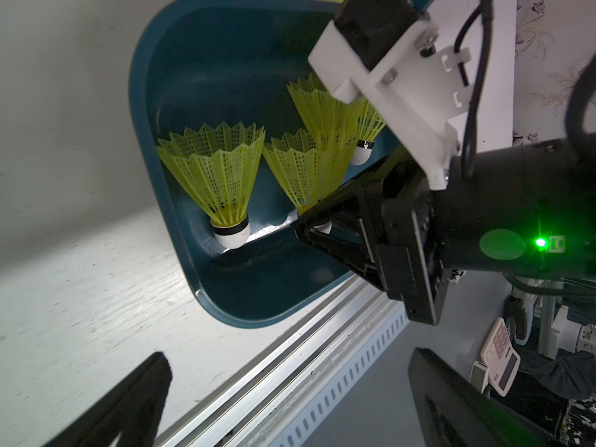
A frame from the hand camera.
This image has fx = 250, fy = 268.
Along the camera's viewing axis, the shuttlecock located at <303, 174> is 0.169 meters out.
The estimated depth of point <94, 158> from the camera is 0.142 meters.
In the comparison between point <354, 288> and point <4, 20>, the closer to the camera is point <4, 20>.
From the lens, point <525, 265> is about 0.110 meters away.
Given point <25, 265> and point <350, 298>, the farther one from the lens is point <350, 298>.
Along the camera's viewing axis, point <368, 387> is 0.349 meters out.
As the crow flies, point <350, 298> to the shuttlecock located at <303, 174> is 0.182 meters.
